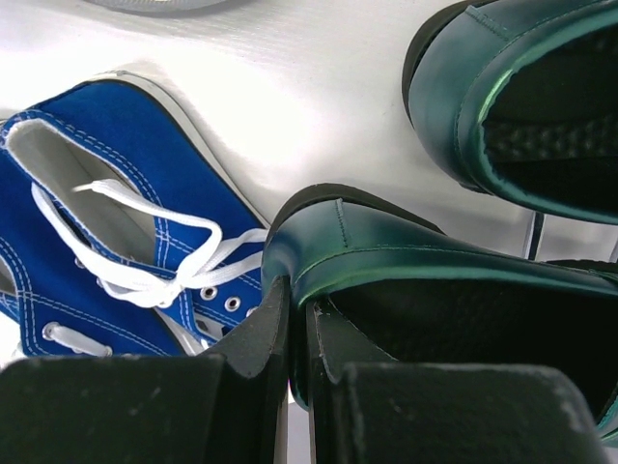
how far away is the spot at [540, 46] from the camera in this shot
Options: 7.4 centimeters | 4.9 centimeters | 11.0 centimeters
11.0 centimeters
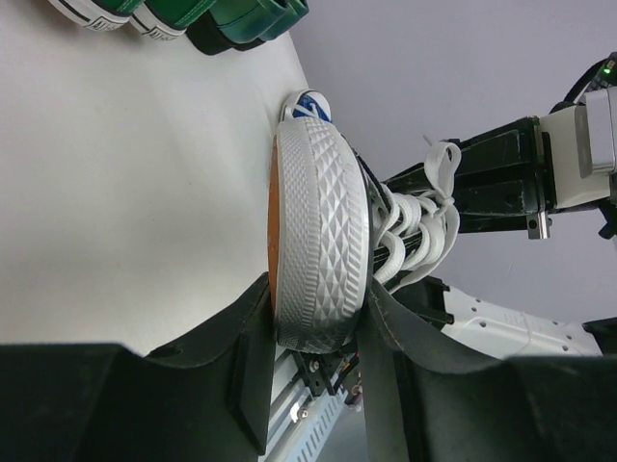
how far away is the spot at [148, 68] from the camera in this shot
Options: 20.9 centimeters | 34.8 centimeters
34.8 centimeters
